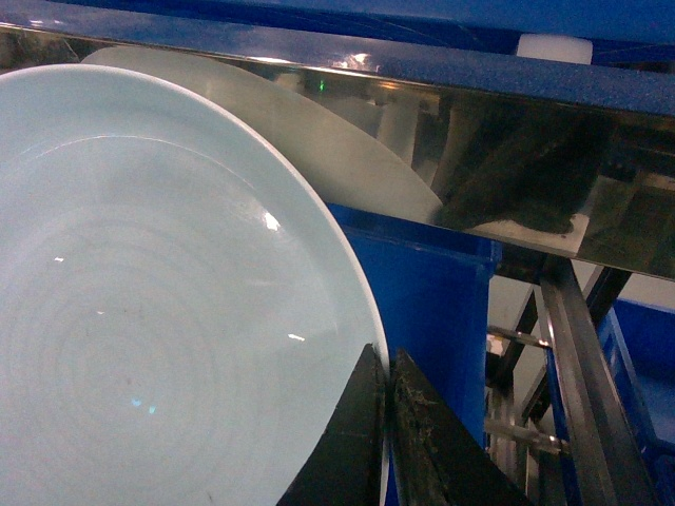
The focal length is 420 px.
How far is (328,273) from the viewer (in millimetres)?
100

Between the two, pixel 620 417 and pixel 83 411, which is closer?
pixel 83 411

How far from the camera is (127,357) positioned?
0.128 meters

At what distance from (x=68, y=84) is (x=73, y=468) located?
11.2cm

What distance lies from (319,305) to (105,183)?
77mm

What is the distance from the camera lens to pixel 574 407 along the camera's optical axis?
1.818 feet

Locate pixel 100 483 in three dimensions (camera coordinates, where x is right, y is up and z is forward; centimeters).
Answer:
(-7.4, -6.7, 12.7)

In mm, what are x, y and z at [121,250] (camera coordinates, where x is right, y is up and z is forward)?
(-68, 4, 128)

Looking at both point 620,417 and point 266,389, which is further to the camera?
point 620,417

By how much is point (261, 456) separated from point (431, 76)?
117 millimetres

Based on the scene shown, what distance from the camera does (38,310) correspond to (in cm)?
13.4

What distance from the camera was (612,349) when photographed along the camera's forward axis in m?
0.899

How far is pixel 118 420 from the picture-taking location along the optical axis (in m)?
0.129

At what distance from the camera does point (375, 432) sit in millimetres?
73

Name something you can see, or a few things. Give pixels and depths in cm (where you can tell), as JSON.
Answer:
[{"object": "blue tray", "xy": [427, 306]}, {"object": "steel rail", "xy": [422, 85], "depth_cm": 11.9}]

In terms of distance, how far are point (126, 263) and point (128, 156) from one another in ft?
0.104

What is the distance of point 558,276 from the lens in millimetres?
829
